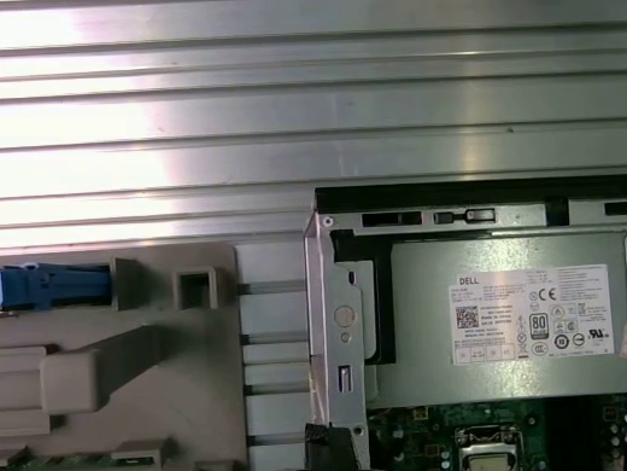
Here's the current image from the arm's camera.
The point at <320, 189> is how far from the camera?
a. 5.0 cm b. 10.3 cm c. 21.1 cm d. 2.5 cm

c. 21.1 cm

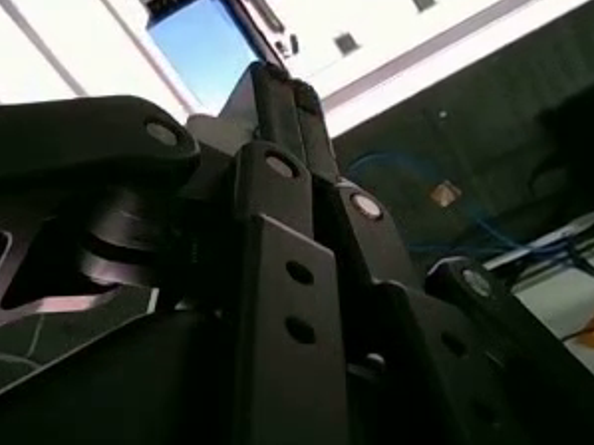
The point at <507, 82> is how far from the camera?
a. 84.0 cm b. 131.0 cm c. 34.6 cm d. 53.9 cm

b. 131.0 cm

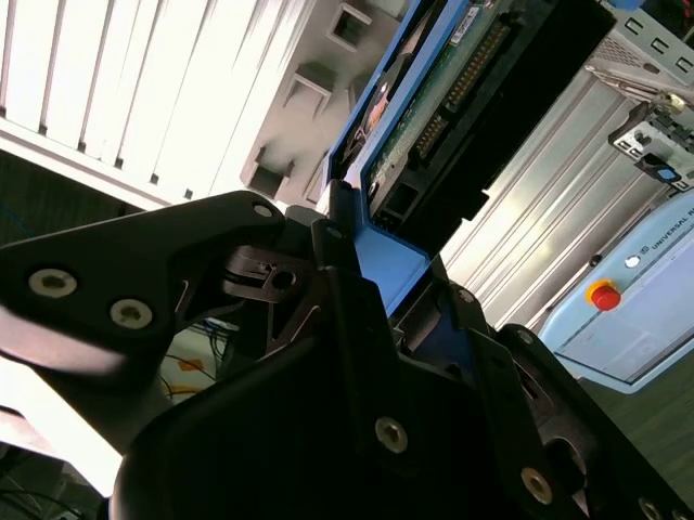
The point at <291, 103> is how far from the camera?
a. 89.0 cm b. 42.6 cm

b. 42.6 cm

